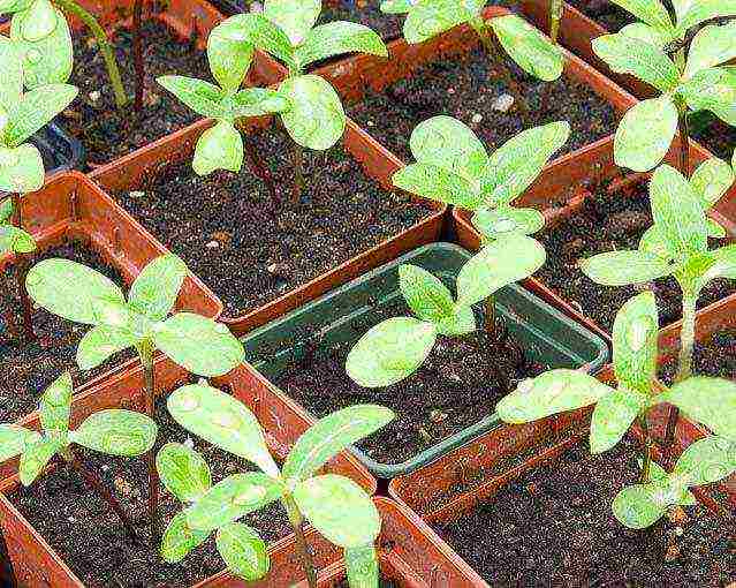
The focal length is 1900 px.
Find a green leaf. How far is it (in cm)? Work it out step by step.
Pixel: (551, 396)
Endpoints: (495, 409), (605, 384)
Size in the image = sqrt((605 - 495)^2 + (409 - 384)^2) = 113 px
Real size: about 2.6 cm
Depth = focal length * real size / size in the image = 1900 * 2.6 / 113 = 43.7 cm
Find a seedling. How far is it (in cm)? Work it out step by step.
Pixel: (136, 325)
Endpoints: (44, 261), (214, 376)
Size in the image = sqrt((214 - 44)^2 + (376 - 261)^2) = 205 px
Real size: about 5.0 cm
Depth = focal length * real size / size in the image = 1900 * 5.0 / 205 = 46.3 cm
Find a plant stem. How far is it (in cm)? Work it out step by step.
Pixel: (151, 453)
Endpoints: (146, 340), (156, 541)
Size in the image = sqrt((156 - 146)^2 + (541 - 340)^2) = 201 px
Real size: about 5.0 cm
Depth = focal length * real size / size in the image = 1900 * 5.0 / 201 = 47.3 cm
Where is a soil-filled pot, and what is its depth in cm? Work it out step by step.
Pixel: (437, 382)
Endpoints: (257, 368), (606, 354)
Size in the image = sqrt((606 - 257)^2 + (368 - 354)^2) = 349 px
Real size: about 10.1 cm
Depth = focal length * real size / size in the image = 1900 * 10.1 / 349 = 55.0 cm
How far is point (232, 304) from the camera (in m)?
0.567
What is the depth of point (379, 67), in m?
0.641
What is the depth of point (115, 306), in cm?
46.0
